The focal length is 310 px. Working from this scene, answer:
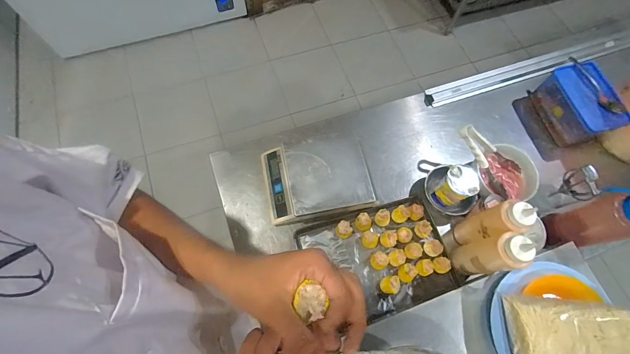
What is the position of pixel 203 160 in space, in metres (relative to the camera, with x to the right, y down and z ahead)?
(-0.603, -0.091, 1.654)

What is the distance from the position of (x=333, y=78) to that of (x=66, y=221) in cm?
167.5

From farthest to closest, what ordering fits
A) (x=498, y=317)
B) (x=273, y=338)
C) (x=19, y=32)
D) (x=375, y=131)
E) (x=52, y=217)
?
1. (x=19, y=32)
2. (x=375, y=131)
3. (x=498, y=317)
4. (x=273, y=338)
5. (x=52, y=217)

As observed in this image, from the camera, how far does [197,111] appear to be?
1.69 m

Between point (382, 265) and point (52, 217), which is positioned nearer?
point (52, 217)

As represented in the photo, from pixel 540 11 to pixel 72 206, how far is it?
101.68 inches

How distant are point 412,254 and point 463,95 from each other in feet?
1.58

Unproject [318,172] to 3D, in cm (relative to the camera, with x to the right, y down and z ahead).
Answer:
(0.8, -1.1, 67.6)

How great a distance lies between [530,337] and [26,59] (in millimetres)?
2226

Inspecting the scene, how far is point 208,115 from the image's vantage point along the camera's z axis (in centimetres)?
169.1

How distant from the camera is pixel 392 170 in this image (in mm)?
761

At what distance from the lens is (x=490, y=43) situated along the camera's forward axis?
197.8 centimetres

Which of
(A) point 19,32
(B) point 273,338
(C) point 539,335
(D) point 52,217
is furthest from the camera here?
(A) point 19,32

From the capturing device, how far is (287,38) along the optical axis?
1.89 meters

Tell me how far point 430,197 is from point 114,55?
1.91m

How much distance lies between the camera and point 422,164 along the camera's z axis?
766 millimetres

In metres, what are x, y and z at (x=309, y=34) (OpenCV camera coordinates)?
(-0.037, -0.891, 1.903)

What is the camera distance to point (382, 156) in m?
0.77

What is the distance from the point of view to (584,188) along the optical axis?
25.29 inches

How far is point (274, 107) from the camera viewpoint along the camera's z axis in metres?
1.74

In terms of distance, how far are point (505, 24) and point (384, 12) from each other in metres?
0.77

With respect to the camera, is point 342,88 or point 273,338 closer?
point 273,338
